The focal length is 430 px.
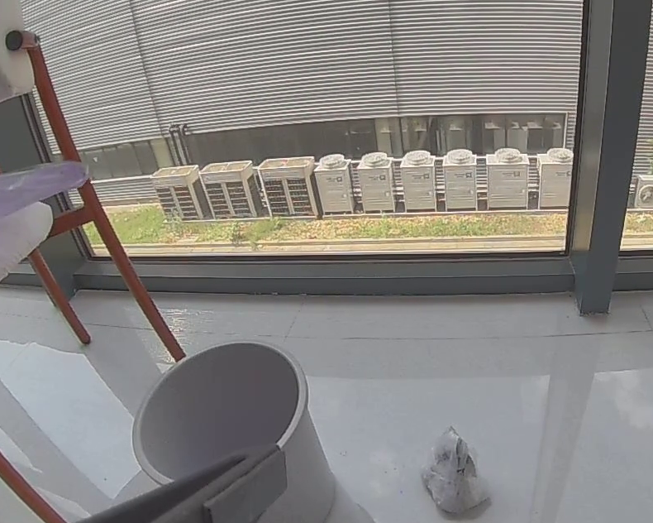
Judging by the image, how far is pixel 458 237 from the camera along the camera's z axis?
38.58 inches

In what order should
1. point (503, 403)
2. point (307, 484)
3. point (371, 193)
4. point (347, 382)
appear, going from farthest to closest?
1. point (371, 193)
2. point (347, 382)
3. point (503, 403)
4. point (307, 484)

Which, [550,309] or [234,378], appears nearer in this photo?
[234,378]

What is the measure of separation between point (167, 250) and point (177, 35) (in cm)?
59.1

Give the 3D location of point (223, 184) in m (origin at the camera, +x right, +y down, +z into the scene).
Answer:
(-0.259, -0.186, 1.097)

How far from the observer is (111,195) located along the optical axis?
123.9 cm

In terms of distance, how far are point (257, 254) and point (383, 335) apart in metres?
0.44

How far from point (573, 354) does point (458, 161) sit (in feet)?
1.54

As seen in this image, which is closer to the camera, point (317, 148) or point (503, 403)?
point (503, 403)

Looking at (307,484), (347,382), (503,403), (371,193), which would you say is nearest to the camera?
(307,484)

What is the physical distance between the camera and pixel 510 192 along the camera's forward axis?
874mm

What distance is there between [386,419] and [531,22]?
77.4 centimetres

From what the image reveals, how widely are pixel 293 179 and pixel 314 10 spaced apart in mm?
380

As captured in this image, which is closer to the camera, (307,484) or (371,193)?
(307,484)

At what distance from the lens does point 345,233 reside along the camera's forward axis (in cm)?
107.0

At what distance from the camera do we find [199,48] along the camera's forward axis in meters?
0.92

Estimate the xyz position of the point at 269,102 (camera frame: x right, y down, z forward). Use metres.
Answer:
(-0.138, -0.341, 0.938)

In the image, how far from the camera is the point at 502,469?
0.59 m

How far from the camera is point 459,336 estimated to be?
0.84m

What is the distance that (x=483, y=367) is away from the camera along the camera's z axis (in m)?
0.76

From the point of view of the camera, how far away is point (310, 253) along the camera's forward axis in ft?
3.71

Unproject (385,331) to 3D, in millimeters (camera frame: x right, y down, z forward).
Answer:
(120, 148, 909)

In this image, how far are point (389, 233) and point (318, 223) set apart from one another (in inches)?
6.97
